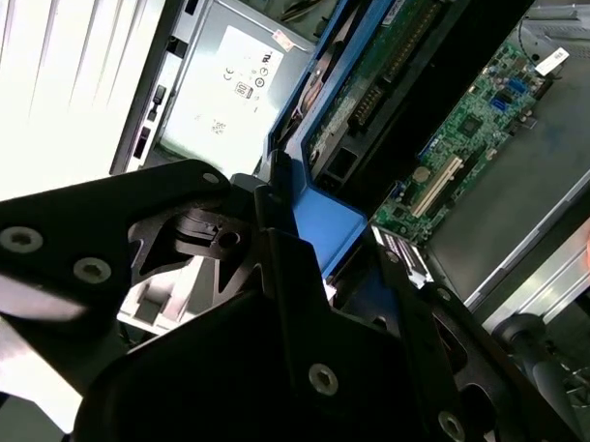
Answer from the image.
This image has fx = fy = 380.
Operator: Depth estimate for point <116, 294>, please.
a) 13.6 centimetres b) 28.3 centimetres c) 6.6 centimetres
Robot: c
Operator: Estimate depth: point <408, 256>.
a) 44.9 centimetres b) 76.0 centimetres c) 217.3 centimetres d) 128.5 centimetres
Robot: a
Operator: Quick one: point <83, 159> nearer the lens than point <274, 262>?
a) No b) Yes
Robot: a
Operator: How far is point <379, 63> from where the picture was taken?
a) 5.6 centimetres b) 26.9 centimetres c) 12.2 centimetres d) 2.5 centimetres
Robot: c
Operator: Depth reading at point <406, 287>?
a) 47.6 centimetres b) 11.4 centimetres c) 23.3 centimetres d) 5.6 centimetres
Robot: b
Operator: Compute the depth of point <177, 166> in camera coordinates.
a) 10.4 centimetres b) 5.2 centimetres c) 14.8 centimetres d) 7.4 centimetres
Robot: a
